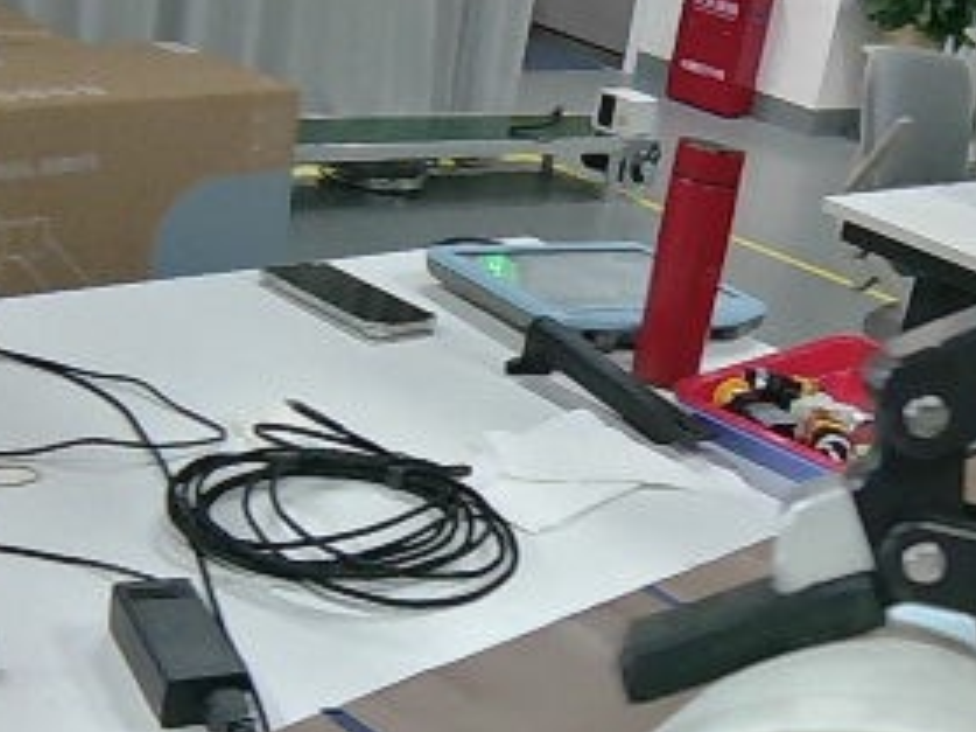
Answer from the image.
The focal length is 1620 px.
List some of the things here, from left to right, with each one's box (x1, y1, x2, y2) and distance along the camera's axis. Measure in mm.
- black coiled cable: [168, 399, 518, 609]; 1088 mm
- smartphone: [262, 263, 434, 340]; 1473 mm
- red bottle: [633, 140, 745, 385]; 1422 mm

